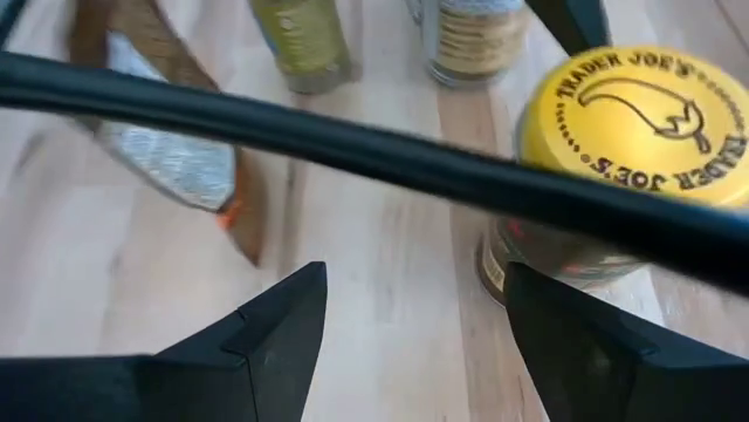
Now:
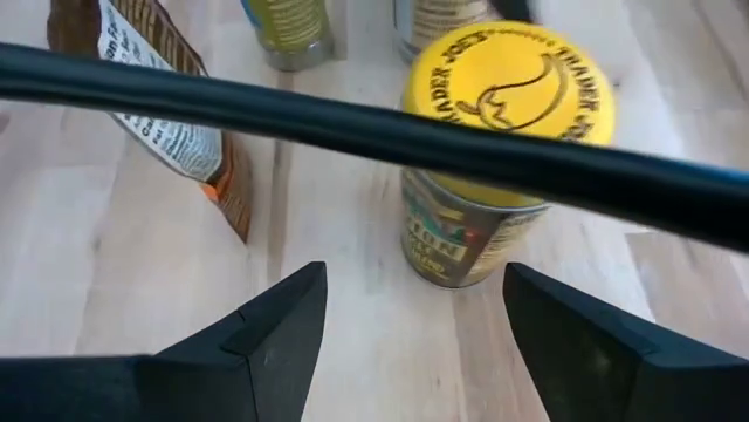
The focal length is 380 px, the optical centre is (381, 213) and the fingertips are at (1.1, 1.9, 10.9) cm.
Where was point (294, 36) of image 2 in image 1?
[310, 61]
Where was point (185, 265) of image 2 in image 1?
[197, 287]
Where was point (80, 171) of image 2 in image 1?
[105, 190]
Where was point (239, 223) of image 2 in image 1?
[250, 246]
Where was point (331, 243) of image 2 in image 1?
[343, 270]
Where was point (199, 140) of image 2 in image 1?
[211, 169]
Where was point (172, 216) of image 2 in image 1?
[188, 238]
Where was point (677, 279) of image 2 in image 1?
[707, 323]
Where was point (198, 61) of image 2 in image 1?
[212, 84]
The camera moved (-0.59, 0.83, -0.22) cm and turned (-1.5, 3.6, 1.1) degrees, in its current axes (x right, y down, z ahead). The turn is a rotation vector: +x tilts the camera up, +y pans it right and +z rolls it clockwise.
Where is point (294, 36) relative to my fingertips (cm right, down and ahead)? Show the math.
Match in image 1: (310, 61)
Lens distortion: small, but the shift is too small to rely on once the turn is undone
Depth ~ 20.7 cm
Right of the camera = (x - centre x) * depth / focal length = (294 - 381) * 20.7 / 380 = -4.7 cm
Down from the camera = (y - centre y) * depth / focal length = (36 - 213) * 20.7 / 380 = -9.6 cm
From the fingertips = (right, down, depth) - fingertips = (-4.7, -9.6, 20.7) - (1.1, 1.9, 10.9) = (-5.8, -11.5, 9.8) cm
Would closing now pinch that exact spot? no
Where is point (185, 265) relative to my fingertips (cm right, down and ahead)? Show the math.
Match in image 1: (197, 287)
Lens distortion: small
With the camera's turn undone = (197, 287) rotated by (1.5, -3.6, -1.1) degrees = (169, 283)
Shift in y = 283 - 265 = 18 px
Pixels from centre = 283 - 213 = 70 px
Depth = (focal length * move down - pixels from centre * move ahead) / shift = (380 * 0.83 - 70 * (-0.22)) / 18 = (315.4 - (-15.4)) / 18 = 330.8 / 18 = 18.4 cm
Right of the camera = (x - centre x) * depth / focal length = (185 - 381) * 18.4 / 380 = -9.5 cm
Down from the camera = (y - centre y) * depth / focal length = (265 - 213) * 18.4 / 380 = 2.5 cm
From the fingertips = (right, down, depth) - fingertips = (-9.5, 2.5, 18.4) - (1.1, 1.9, 10.9) = (-10.6, 0.6, 7.5) cm
Would closing now pinch that exact spot? no
